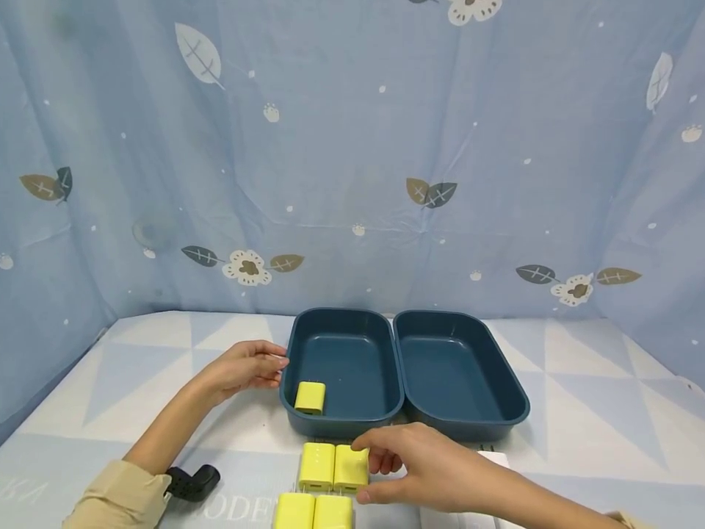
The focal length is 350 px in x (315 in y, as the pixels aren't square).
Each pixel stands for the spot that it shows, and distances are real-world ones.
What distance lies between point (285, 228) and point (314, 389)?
0.289 meters

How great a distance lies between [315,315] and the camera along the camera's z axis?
0.622 meters

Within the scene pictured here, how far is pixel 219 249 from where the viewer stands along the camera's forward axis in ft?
2.019

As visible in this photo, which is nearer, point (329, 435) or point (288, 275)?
point (329, 435)

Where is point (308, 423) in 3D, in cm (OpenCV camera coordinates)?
(-5.7, 22.7, 44.3)

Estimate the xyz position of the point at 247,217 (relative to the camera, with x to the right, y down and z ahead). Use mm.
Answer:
(-177, -88, 576)

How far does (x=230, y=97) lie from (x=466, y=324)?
1.820 ft

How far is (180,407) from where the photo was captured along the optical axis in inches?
14.41

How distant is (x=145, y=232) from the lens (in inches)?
24.08

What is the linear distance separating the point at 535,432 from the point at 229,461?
416 millimetres

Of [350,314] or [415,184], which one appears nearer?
[415,184]

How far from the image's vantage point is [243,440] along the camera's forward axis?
44.8cm

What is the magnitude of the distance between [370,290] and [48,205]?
53.9 cm

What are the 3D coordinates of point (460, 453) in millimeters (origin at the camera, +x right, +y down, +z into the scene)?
(98, 190, 319)

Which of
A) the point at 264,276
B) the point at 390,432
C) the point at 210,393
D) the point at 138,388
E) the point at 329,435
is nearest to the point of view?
the point at 390,432

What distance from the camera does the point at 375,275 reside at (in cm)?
65.3

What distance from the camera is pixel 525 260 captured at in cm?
63.9

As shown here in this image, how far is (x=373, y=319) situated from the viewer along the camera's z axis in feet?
2.012

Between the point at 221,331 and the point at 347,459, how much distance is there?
35.2 cm

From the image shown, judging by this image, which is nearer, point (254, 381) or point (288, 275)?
point (254, 381)

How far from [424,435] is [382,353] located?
0.261 metres

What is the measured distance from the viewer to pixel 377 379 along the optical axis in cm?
55.0

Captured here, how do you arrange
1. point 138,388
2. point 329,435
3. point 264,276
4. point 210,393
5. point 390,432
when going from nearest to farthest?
point 390,432
point 210,393
point 329,435
point 138,388
point 264,276
